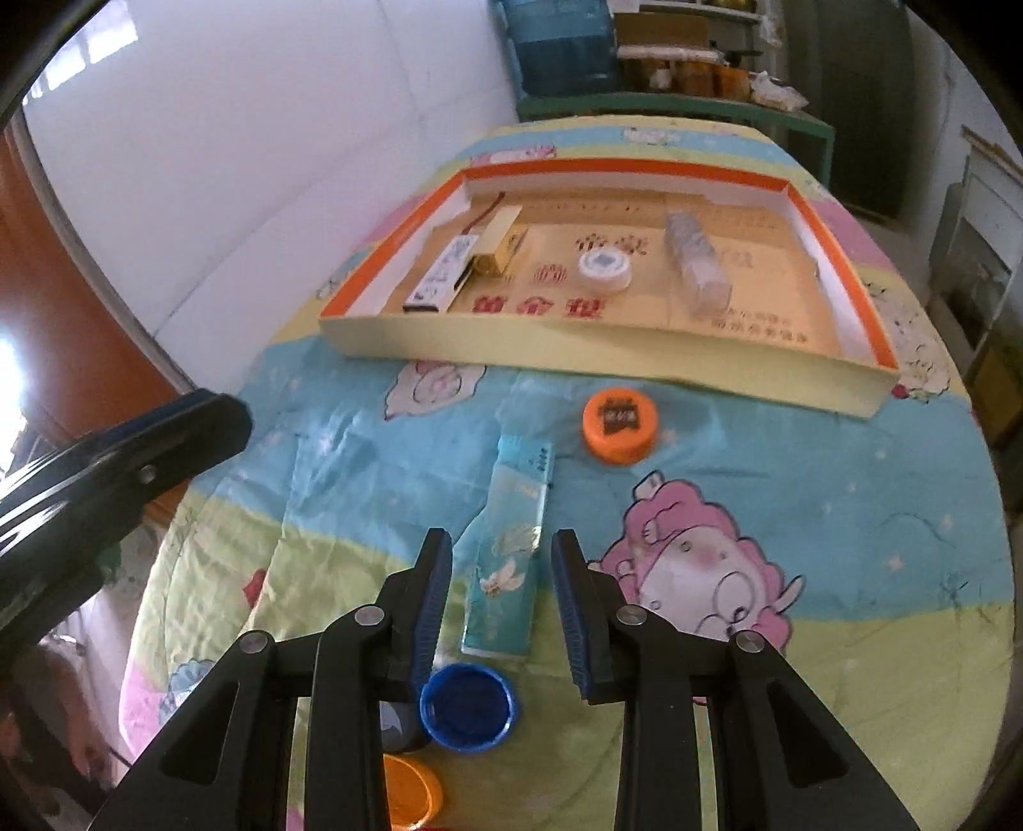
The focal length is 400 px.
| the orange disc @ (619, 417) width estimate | 1.1 inches |
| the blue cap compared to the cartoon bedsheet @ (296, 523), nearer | the blue cap |
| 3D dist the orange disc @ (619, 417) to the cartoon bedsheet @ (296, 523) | 6.0 inches |
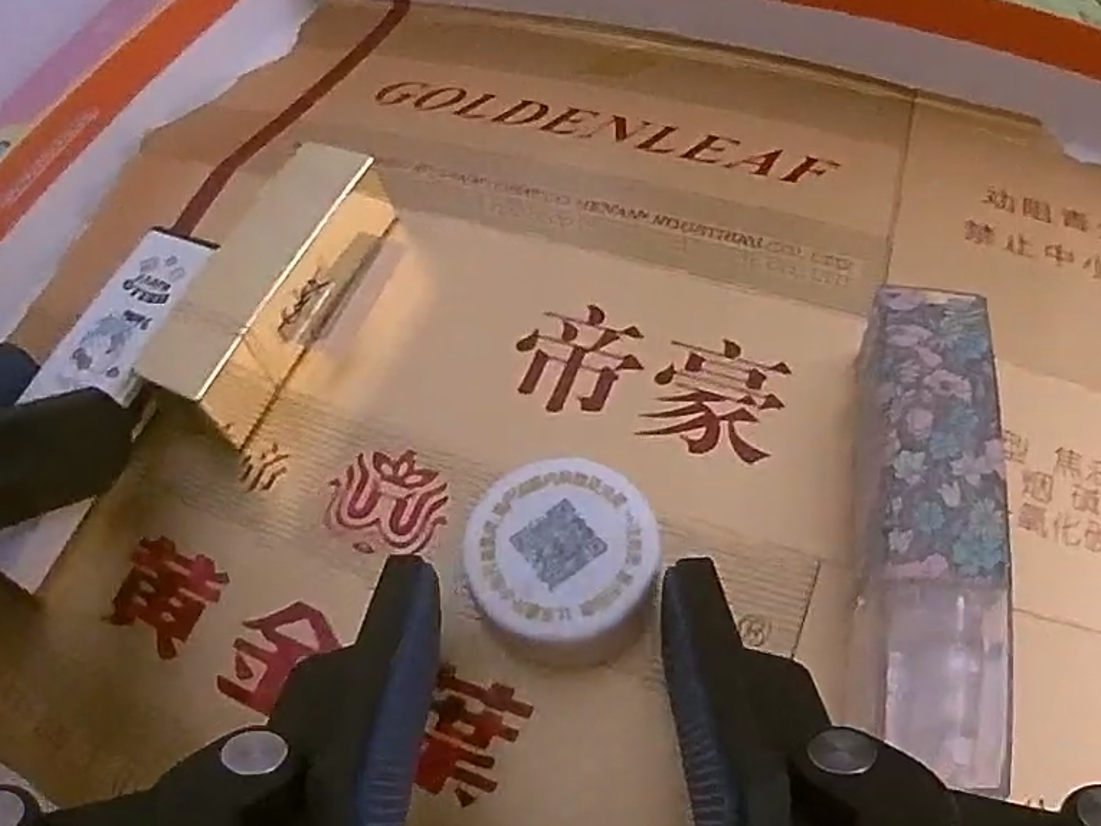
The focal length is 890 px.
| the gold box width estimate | 1.0 inches |
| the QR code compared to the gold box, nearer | the QR code |
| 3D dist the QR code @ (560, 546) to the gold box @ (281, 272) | 2.8 inches |
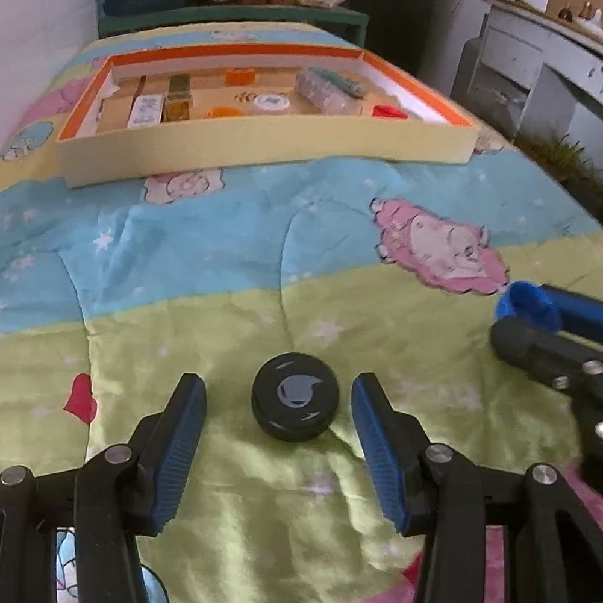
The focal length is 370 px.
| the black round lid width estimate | 1.1 inches |
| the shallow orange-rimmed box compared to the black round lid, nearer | the black round lid |
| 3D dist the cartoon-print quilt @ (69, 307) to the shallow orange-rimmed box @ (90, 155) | 3.9 inches |
